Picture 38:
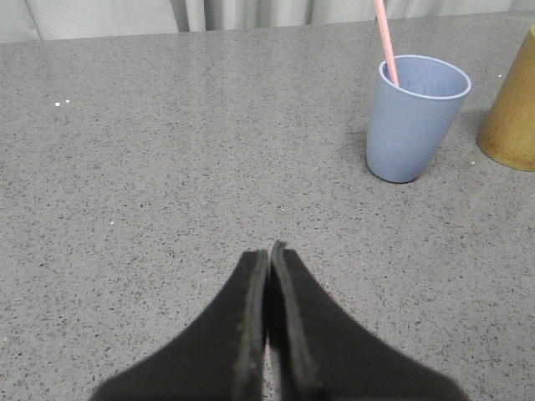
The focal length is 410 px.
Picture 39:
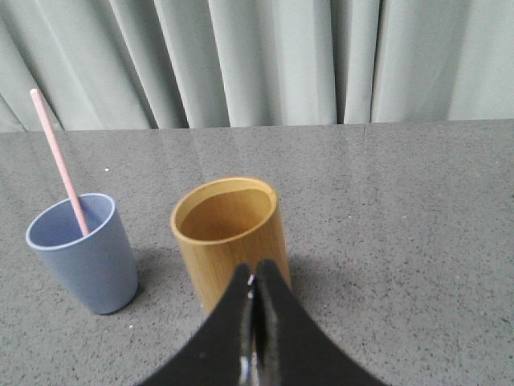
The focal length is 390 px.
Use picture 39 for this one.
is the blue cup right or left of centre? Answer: Left.
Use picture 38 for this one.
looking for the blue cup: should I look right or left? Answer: Right.
